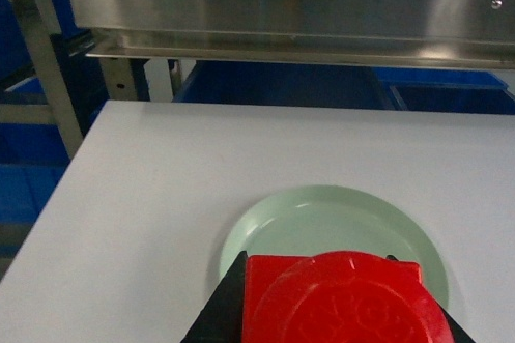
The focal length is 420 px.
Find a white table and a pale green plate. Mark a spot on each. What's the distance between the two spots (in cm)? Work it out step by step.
White table: at (145, 195), depth ≈ 41.2 cm
Pale green plate: at (327, 221), depth ≈ 39.2 cm
Gap across the image ≈ 18.1 cm
Depth gap = 41.2 − 39.2 = 2.0 cm
Distance = √(gap across the image² + depth gap²) = √(18.1² + 2.0²) = 18.2 cm
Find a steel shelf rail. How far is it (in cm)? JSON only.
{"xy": [334, 12], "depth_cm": 40.2}
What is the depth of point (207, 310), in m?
0.074
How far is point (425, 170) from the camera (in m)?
0.467
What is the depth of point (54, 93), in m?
0.603
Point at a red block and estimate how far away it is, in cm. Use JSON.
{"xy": [344, 335], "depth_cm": 6.2}
